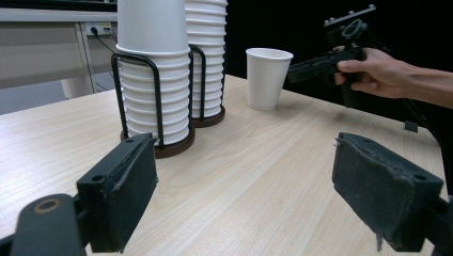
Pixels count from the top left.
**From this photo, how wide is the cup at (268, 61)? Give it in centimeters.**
7.1 cm

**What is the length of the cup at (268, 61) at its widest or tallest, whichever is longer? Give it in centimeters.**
12.5 cm

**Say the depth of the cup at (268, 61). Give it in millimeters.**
408 mm

